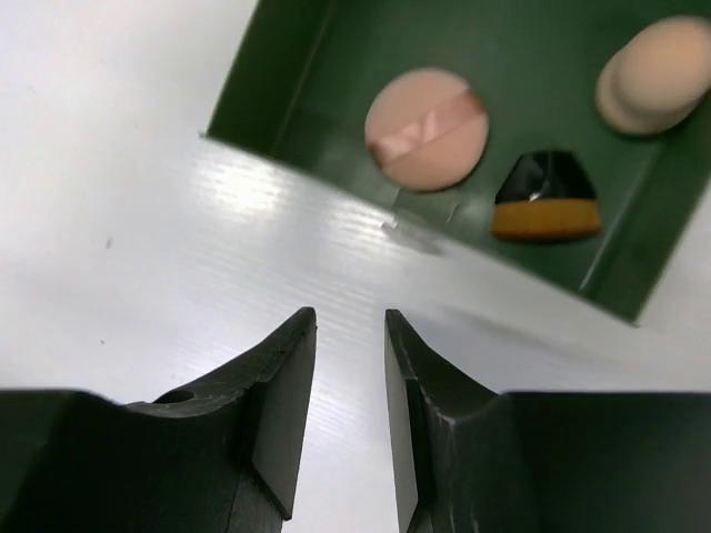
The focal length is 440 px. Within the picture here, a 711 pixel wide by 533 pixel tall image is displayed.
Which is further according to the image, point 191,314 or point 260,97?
point 191,314

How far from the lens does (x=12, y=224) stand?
0.276 metres

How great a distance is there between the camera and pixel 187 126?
0.251 meters

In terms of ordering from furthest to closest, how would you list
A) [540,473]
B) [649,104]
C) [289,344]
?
[649,104], [289,344], [540,473]

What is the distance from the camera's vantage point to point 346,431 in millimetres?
235

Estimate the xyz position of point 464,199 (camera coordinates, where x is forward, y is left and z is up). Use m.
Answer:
(0.220, -0.050, 0.032)

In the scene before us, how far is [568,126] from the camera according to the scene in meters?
0.209

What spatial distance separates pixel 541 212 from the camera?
0.607 feet

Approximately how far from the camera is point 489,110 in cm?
21.6

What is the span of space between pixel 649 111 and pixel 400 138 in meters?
0.103

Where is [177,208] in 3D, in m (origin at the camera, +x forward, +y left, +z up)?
(0.253, 0.110, 0.032)

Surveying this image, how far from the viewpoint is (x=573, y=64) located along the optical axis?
0.208 m

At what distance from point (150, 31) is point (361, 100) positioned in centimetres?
13.8

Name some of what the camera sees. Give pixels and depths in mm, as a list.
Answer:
- green drawer (256, 99): 208 mm
- short black brush (547, 198): 185 mm
- peach sponge (657, 76): 156 mm
- round peach puff (426, 128): 207 mm

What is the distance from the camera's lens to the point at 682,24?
0.157 m

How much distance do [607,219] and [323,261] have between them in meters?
0.142

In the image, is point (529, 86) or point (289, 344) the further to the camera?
point (529, 86)

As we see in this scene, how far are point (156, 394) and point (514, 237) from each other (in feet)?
0.724
